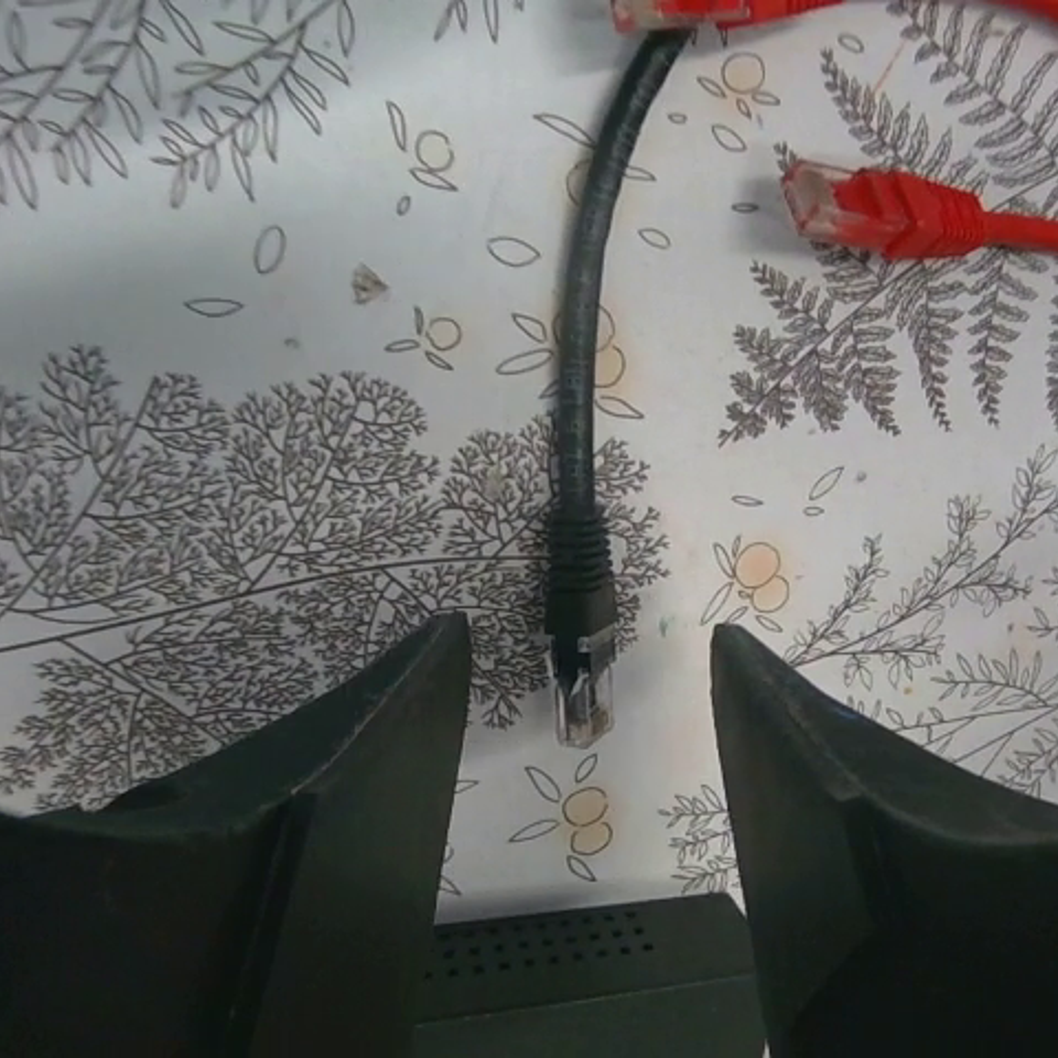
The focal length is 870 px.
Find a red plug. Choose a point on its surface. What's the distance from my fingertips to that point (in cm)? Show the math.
Where the fingertips would meet: pixel (587, 641), depth ≈ 14.9 cm
Red plug: pixel (900, 214), depth ≈ 14.9 cm
Ahead = object depth - fingertip depth = 14.9 - 14.9 = 0.0 cm
Right of the fingertips ≈ 5.4 cm
Down from the fingertips ≈ -7.4 cm
Distance = sqrt(ahead^2 + right^2 + down^2) = sqrt(0.0^2 + 5.4^2 + (-7.4)^2) = 9.2 cm
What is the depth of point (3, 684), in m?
0.14
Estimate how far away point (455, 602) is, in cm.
15.8
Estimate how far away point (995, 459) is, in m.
0.19
